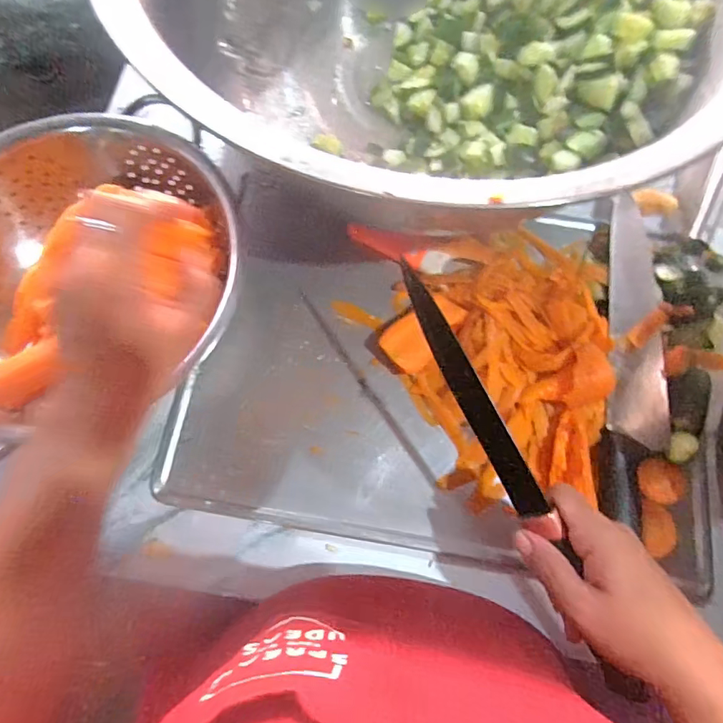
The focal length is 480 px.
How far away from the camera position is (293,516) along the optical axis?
0.395m

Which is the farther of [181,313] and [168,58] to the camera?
[168,58]

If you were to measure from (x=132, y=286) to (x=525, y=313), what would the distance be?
30.9 centimetres

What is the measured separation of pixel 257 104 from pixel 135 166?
147 millimetres

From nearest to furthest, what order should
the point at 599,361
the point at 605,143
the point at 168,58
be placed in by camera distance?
1. the point at 168,58
2. the point at 599,361
3. the point at 605,143

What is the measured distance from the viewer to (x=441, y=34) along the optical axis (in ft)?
1.652

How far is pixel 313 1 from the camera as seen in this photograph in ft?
1.795

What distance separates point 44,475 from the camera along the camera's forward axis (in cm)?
24.8

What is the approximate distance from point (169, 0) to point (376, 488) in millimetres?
474

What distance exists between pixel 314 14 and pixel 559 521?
583 mm

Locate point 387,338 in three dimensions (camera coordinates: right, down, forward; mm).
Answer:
(23, -20, 422)

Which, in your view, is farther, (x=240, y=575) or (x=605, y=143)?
(x=605, y=143)

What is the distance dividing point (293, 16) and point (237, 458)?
492 millimetres

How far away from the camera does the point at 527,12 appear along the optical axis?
1.531ft

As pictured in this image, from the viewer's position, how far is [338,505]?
1.305ft

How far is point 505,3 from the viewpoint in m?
0.479

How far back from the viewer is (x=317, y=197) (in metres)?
0.479

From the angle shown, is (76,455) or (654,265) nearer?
(76,455)

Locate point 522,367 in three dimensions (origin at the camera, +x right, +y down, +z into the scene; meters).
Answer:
(0.134, 0.005, 0.398)

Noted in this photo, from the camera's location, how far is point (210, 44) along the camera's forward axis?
0.481 metres

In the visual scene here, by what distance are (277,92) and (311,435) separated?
1.198ft

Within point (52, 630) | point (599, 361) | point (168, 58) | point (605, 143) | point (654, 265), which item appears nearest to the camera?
point (52, 630)

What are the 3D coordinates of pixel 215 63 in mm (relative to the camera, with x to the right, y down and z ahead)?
(-150, -306, 492)
